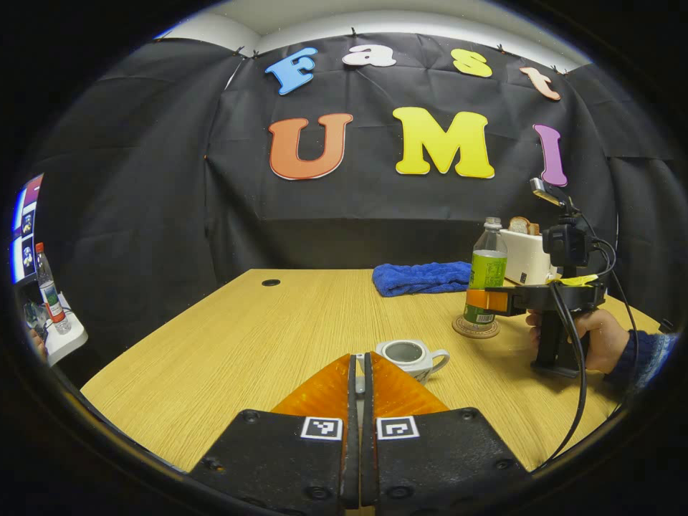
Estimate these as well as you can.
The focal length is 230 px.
* **straight-line distance the teapot at (410, 356) to the spot at pixel (469, 242):** 57.2 cm
* **the spot at pixel (355, 330)/the teapot at (410, 356) closer to camera:** The teapot at (410, 356)
* **Distance (the spot at pixel (218, 198), the spot at pixel (355, 330)):** 71.6 cm
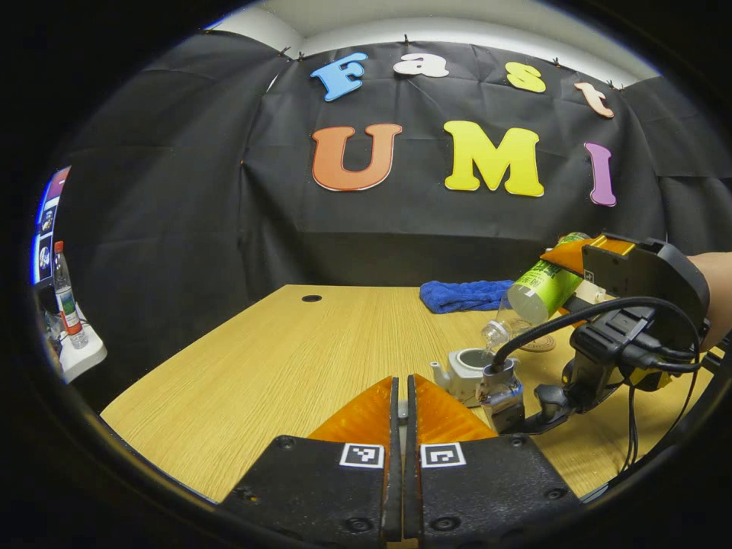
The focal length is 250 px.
* **straight-line distance the wooden table at (279, 358) to the teapot at (463, 366):** 25.2 cm
* **the spot at pixel (589, 208)/the teapot at (463, 366) closer to camera:** The teapot at (463, 366)
* **Distance (the spot at pixel (451, 156), the spot at pixel (422, 319)):** 56.7 cm
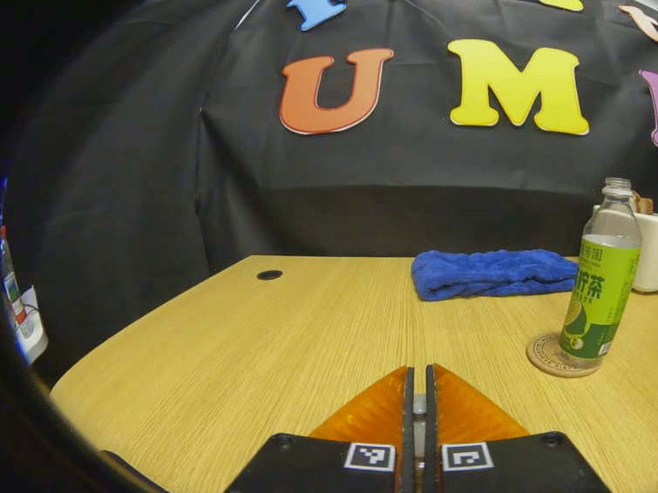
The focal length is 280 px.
* **straight-line distance the spot at pixel (266, 69) to the coaster at (549, 361):** 94.5 cm
* **the spot at pixel (627, 131)/the coaster at (549, 361) closer to camera:** The coaster at (549, 361)
* **Distance (the spot at pixel (355, 253), the spot at pixel (188, 321)):** 40.8 cm
